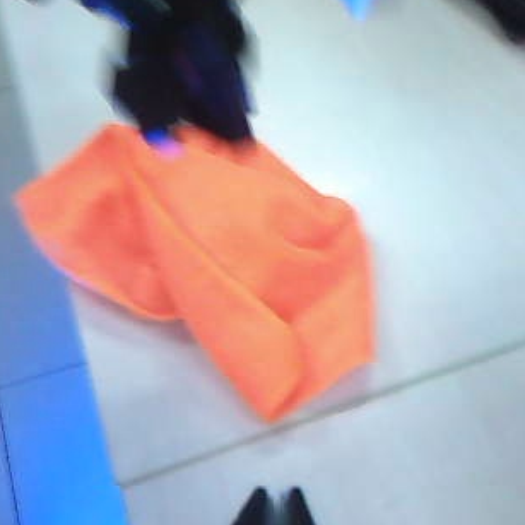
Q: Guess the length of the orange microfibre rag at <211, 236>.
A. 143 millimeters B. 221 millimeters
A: B
